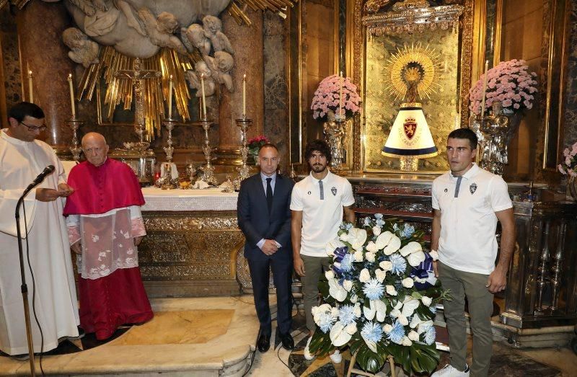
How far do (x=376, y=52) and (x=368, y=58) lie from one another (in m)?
0.18

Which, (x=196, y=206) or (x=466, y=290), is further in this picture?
(x=196, y=206)

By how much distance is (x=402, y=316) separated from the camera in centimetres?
208

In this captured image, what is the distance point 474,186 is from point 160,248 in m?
3.67

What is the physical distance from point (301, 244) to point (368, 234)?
1.11m

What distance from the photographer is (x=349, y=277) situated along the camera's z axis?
2.24m

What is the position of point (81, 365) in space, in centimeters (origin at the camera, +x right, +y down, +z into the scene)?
(-175, 150, 319)

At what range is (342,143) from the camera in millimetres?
6730

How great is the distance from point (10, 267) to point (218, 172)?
122 inches

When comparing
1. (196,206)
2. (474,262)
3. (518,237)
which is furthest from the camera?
(196,206)

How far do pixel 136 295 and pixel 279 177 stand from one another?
6.74 feet

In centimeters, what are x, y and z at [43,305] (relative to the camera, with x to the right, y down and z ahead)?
(-219, 104, 337)

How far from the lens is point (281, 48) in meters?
6.18

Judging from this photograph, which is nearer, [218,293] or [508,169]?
[218,293]

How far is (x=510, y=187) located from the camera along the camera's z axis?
5.51 meters

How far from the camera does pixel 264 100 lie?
245 inches

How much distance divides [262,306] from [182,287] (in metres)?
1.62

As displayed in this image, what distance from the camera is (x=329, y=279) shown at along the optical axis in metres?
2.31

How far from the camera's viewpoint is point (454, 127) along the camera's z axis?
687 centimetres

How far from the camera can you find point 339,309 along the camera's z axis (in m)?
2.30

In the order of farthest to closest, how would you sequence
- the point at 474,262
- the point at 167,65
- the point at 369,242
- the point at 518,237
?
the point at 167,65, the point at 518,237, the point at 474,262, the point at 369,242

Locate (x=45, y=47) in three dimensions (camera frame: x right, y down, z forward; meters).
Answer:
(-3.55, -2.07, 5.51)

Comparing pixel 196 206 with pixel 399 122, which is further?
pixel 399 122
